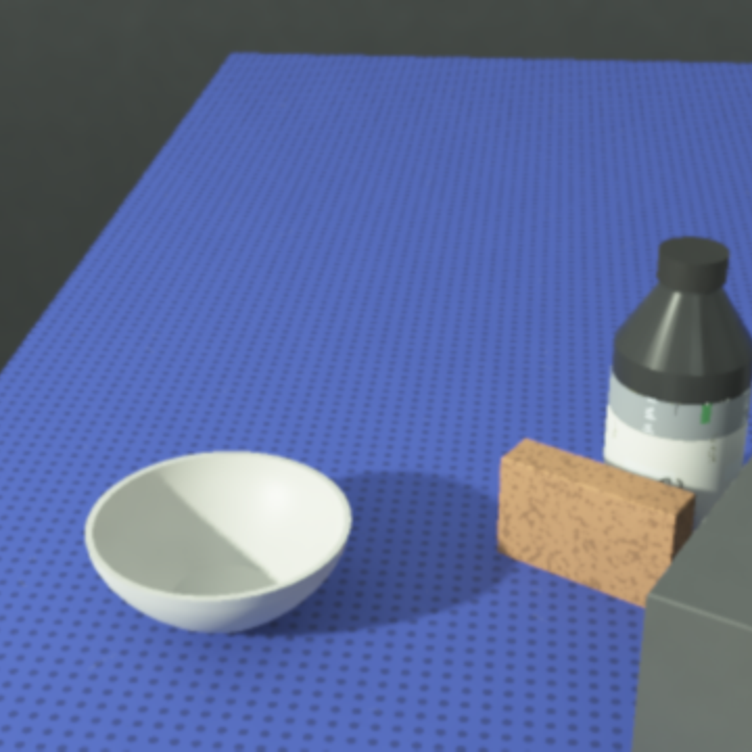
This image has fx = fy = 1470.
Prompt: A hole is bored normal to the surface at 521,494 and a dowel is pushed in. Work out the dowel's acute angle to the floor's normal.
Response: Approx. 90°.

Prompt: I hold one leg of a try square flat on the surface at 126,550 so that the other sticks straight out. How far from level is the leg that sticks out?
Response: Approx. 39°.

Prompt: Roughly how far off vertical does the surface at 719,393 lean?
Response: Approx. 0°.

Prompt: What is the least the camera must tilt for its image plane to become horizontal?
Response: Approx. 62°.

